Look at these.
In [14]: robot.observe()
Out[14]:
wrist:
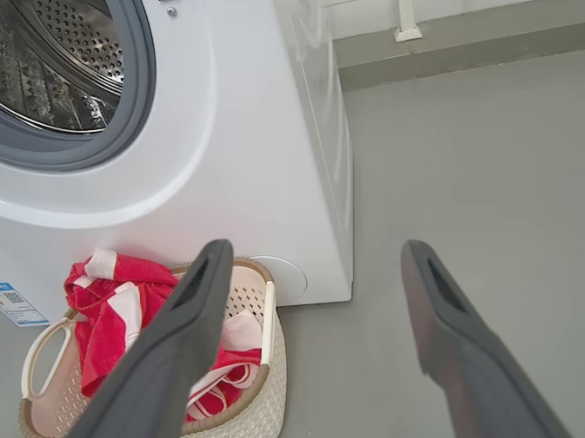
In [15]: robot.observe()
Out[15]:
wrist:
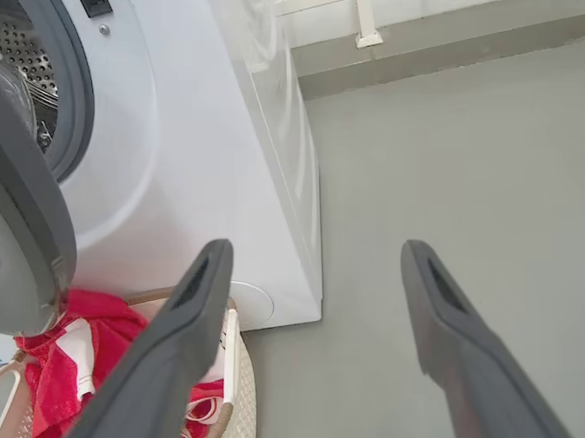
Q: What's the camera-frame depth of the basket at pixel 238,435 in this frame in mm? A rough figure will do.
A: 437
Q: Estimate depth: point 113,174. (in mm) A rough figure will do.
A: 453
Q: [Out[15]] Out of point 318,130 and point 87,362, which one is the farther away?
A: point 318,130
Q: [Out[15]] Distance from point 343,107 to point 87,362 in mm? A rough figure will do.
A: 805
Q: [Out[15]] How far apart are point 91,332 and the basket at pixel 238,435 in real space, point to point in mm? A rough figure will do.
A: 191
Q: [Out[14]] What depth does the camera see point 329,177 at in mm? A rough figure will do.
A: 523
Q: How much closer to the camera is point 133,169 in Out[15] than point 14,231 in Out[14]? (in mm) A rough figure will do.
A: 136
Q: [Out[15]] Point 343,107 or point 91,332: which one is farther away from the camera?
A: point 343,107
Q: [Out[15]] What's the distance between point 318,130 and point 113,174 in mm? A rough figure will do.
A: 625
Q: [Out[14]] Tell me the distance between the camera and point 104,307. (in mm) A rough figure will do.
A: 508
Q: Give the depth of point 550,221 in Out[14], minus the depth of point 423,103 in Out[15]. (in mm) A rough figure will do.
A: -324
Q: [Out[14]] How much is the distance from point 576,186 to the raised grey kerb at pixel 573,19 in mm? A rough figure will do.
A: 573
